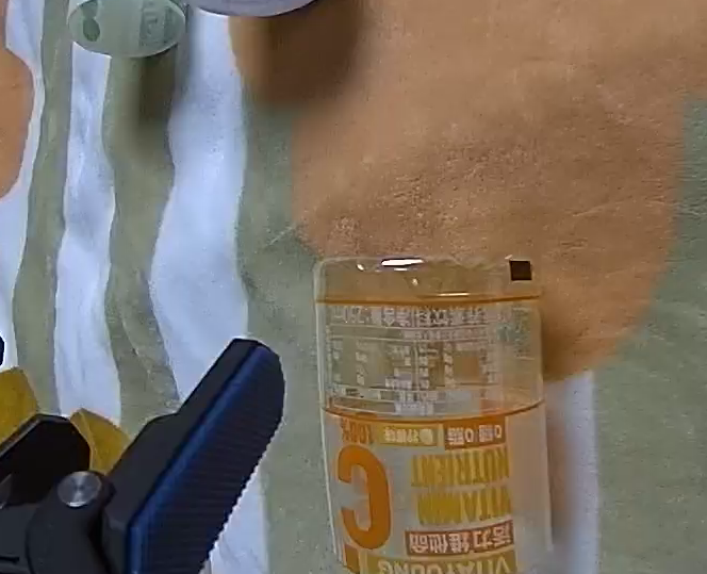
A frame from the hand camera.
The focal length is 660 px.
Between the spot at (680,37) and the spot at (539,164), the nearer to the camera turns out to be the spot at (680,37).
The spot at (432,535) sits 151 mm from the camera.
Between the spot at (555,12) and the spot at (219,243), the greater distance from the camera belongs to the spot at (219,243).
